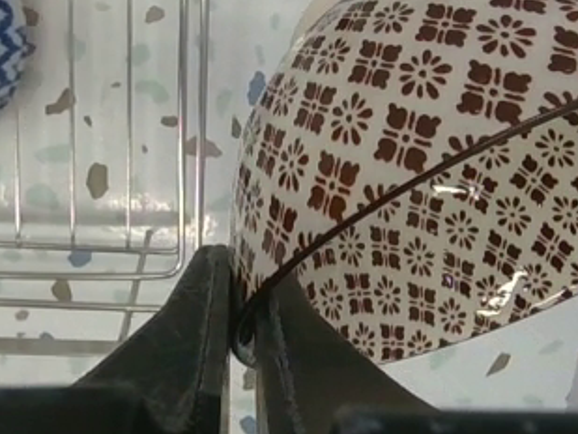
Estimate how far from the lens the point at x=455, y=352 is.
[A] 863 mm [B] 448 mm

B

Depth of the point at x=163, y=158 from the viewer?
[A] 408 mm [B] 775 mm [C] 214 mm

A

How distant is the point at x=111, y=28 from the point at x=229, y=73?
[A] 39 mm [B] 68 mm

B

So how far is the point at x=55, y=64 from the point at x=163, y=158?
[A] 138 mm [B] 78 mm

B

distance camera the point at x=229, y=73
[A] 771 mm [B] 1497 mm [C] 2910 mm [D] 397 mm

D

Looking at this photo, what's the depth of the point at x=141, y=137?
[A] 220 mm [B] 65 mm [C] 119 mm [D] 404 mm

D

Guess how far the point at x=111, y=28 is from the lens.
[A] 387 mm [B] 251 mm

A

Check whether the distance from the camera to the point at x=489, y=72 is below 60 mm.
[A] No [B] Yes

A

